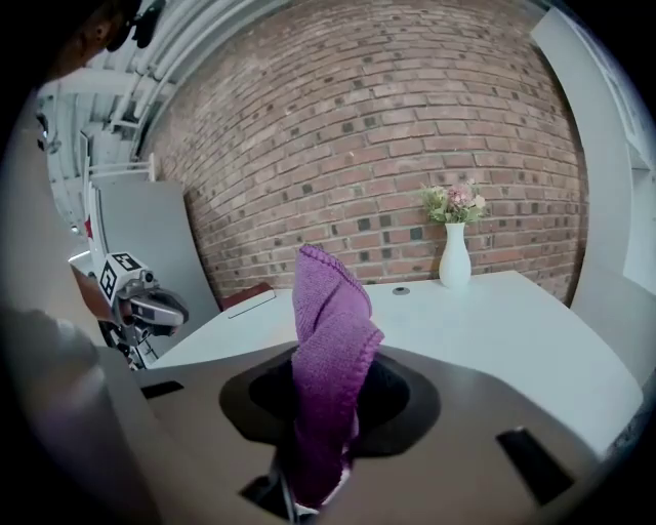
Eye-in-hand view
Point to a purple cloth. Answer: x=329, y=349
